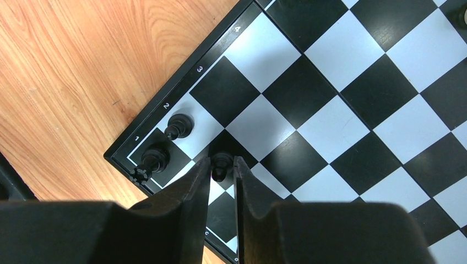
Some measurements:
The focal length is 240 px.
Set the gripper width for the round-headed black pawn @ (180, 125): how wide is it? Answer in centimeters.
My estimate is 1.5 cm.
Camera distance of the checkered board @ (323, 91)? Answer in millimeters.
Estimated at 139 mm.
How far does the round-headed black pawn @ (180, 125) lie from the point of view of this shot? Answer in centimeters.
Its depth is about 14.5 cm.
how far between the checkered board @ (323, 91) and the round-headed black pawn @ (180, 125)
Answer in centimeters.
The distance is about 8.7 cm.
